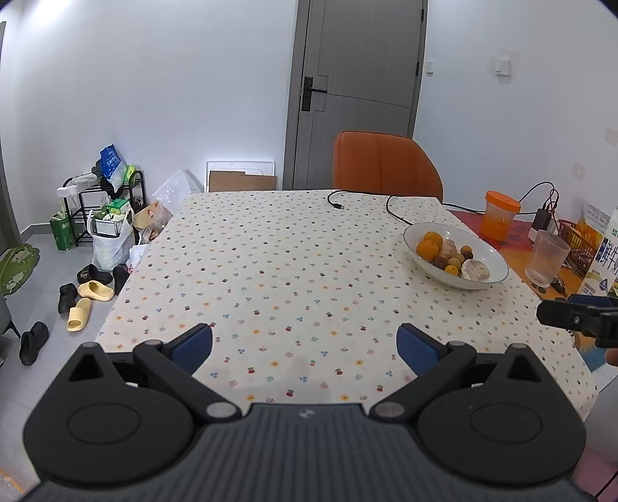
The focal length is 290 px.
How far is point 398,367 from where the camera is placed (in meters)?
0.287

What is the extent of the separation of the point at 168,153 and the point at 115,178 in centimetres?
40.7

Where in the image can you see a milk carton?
[606, 251]

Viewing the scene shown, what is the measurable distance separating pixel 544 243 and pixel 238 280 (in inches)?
22.42

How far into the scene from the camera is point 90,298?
130.5 cm

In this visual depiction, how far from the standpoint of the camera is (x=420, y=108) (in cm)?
170.0

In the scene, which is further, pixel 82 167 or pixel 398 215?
pixel 82 167

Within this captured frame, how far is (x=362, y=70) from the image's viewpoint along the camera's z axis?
1578 mm

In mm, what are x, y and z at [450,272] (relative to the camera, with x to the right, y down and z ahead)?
(231, 23, 424)

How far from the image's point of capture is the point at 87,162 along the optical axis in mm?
1594

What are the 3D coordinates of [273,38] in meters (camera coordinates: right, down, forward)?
(-0.210, -1.377, 1.415)

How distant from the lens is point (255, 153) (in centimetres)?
181.0

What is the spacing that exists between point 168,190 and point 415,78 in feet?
5.994

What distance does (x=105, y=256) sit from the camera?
1491 millimetres

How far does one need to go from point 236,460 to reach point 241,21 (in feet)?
6.635

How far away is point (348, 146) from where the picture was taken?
81.9cm

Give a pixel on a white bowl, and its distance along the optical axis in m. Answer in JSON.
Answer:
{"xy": [488, 250], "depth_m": 0.489}

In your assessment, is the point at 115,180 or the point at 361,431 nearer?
the point at 361,431

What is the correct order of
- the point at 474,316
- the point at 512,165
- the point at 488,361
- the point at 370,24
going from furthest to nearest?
the point at 370,24 > the point at 512,165 > the point at 474,316 > the point at 488,361
